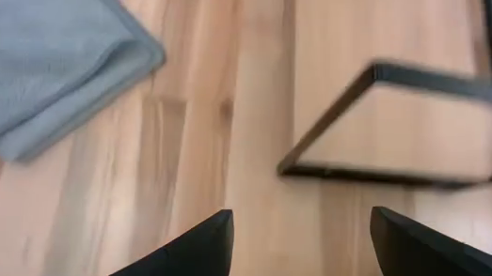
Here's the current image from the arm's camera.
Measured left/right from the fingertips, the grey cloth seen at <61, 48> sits 18.5 centimeters left.
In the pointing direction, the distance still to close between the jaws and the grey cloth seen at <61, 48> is 17.0 centimeters.
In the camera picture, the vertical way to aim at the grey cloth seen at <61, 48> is up.
